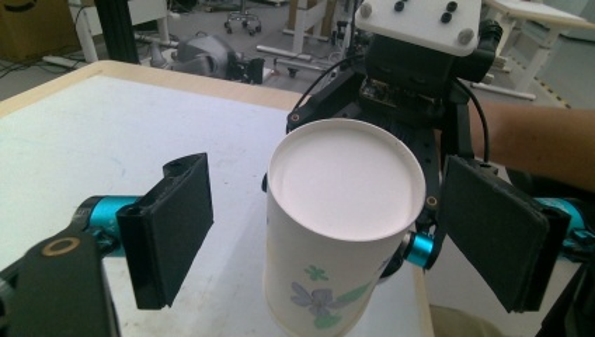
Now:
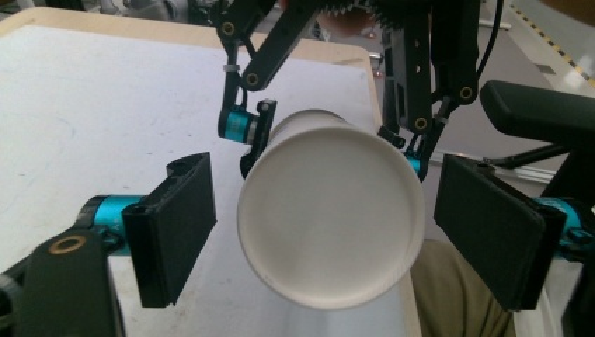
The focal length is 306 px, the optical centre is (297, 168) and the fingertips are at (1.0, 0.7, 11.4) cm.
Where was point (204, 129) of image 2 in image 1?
[239, 179]
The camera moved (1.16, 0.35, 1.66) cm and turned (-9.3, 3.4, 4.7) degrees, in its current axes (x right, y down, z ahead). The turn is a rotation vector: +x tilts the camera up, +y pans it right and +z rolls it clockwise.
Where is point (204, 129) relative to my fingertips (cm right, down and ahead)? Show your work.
In image 1: (239, 179)
Lens distortion: small
With the camera's turn undone = (239, 179) rotated by (9.3, -3.4, -4.7) degrees = (219, 135)
Disparity in x = 219 - 204 = 15 px
Pixels from centre = 219 - 297 = -78 px
Depth = (focal length × move right - pixels from centre × move ahead) / disparity = (306 × 1.16 - (-78) × 1.66) / 15 = (354.96 - (-129.48)) / 15 = 484.44 / 15 = 32.3 cm
Right of the camera = (x - centre x) × depth / focal length = (204 - 297) × 32.3 / 306 = -9.8 cm
Down from the camera = (y - centre y) × depth / focal length = (129 - 168) × 32.3 / 306 = -4.1 cm
Offset = (right, down, depth) - fingertips = (-9.8, -4.1, 32.3) - (1.0, 0.7, 11.4) = (-10.8, -4.8, 20.9) cm
Between the fingers? no
